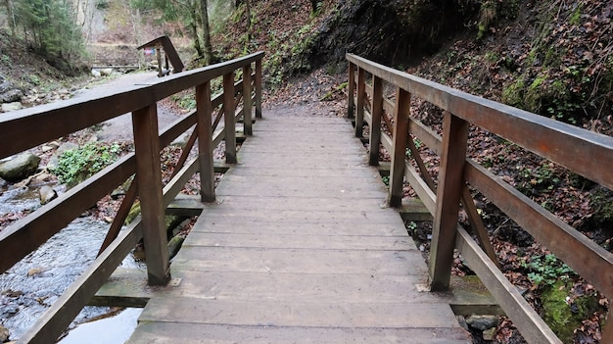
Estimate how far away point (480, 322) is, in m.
4.18
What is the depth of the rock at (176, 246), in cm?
466.8
